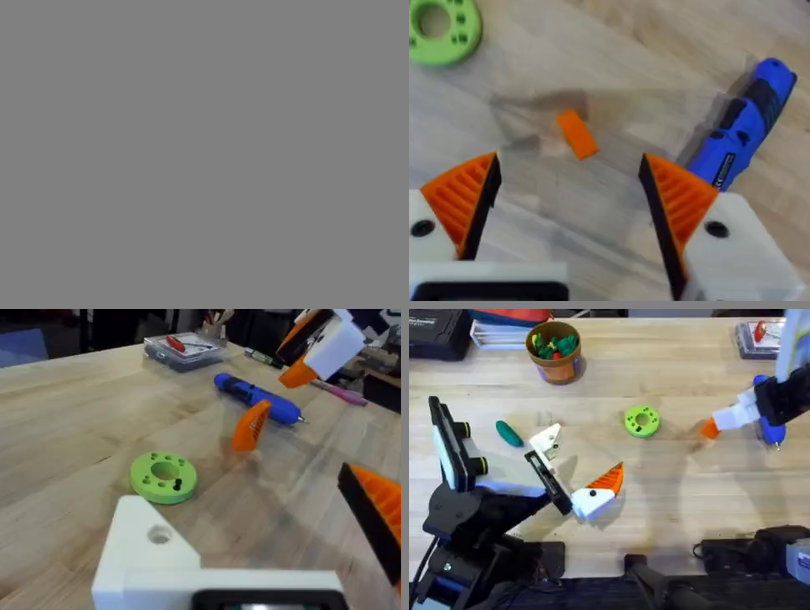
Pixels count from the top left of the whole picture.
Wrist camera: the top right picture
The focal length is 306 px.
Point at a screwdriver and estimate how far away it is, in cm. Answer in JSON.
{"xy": [742, 121], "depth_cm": 32.5}
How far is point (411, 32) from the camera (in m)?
0.30
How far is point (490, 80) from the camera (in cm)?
33.2
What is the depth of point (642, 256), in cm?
37.6
